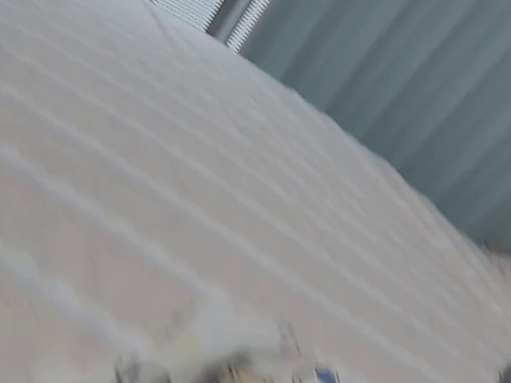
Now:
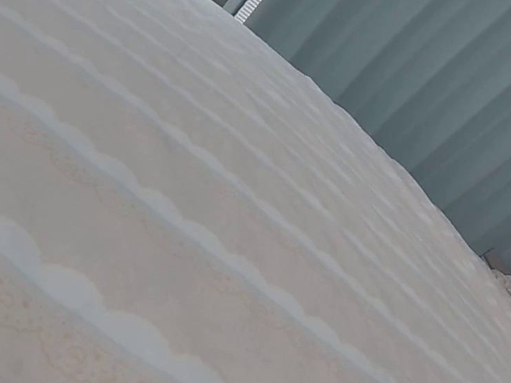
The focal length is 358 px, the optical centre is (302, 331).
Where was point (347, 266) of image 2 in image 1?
[297, 231]
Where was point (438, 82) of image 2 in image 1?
[419, 81]
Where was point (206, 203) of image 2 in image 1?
[192, 192]
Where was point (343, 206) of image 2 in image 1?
[305, 193]
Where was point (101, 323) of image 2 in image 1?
[131, 245]
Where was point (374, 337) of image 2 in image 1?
[312, 274]
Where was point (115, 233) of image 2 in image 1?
[138, 207]
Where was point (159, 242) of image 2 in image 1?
[162, 212]
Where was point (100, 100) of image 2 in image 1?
[123, 135]
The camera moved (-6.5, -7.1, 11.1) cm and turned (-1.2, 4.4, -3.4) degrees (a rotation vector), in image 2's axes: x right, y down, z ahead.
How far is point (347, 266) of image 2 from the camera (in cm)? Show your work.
In image 1: (297, 231)
Lens distortion: small
Without the rotation = (297, 231) rotated by (1.2, -4.4, 3.4) degrees = (276, 222)
Disparity in x = 276 - 347 = -71 px
Pixels from centre = 276 - 302 = -26 px
Depth = (focal length × move right - pixels from centre × move ahead) / disparity = (358 × (-6.5) - (-26) × 11.1) / (-71) = (-2327 - (-288.6)) / (-71) = -2038.4 / (-71) = 28.7 cm
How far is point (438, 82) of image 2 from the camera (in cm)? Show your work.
In image 1: (419, 81)
Lens distortion: too large to triangulate
Estimated depth ≈ 100.9 cm
